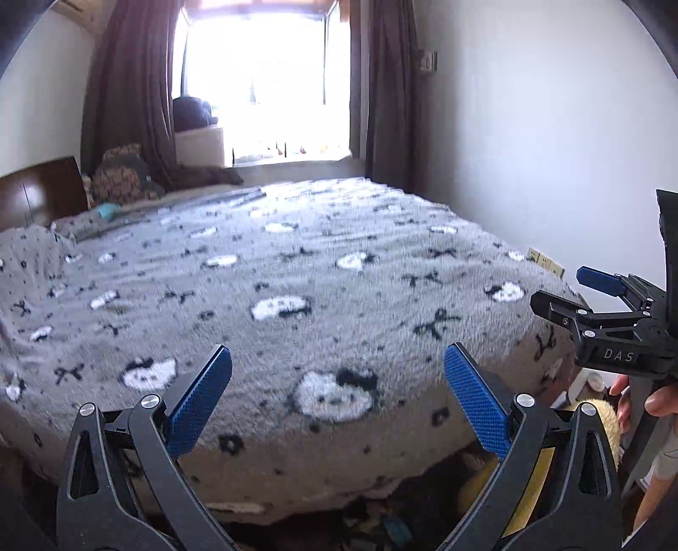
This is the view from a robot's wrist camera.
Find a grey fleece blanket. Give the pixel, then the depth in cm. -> (297,276), 49.3 cm
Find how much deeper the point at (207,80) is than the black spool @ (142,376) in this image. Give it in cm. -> I can't tell, because I don't see any black spool.
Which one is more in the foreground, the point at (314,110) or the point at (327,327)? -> It looks like the point at (327,327) is nearer.
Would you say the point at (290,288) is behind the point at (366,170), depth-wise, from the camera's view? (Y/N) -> N
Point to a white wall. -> (530,127)
